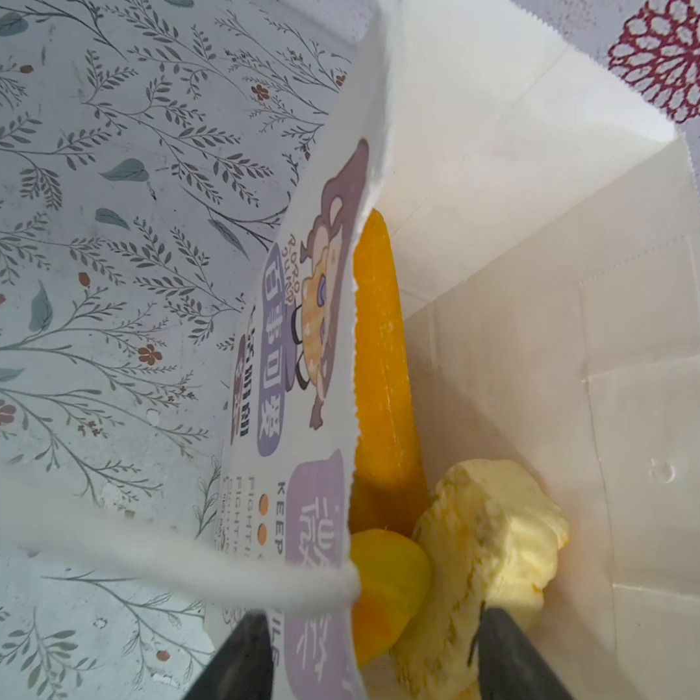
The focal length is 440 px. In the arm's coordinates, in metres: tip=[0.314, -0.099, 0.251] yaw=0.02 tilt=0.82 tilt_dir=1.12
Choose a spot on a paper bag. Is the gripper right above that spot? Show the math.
Paper bag: at (523, 171)
Going straight down, the gripper lands at: (223, 544)
Gap right in the image ~ 0.070 m
Gap up in the image ~ 0.143 m
Image right, in the arm's axes = (cos(yaw), sin(yaw)) = (cos(0.02), sin(0.02)) = (1.000, 0.020)
Image up, in the arm's axes = (-sin(yaw), cos(yaw)) = (-0.020, 1.000)
Move = gap right * image right + gap up * image up = 0.070 * (1.000, 0.020) + 0.143 * (-0.020, 1.000) = (0.067, 0.144) m
Goal = tip + move = (0.314, -0.099) + (0.067, 0.144) = (0.381, 0.045) m
Length of the move = sqrt(0.067**2 + 0.144**2) = 0.159 m
Lined up (within 0.02 m)? 0.159 >= 0.02, so no
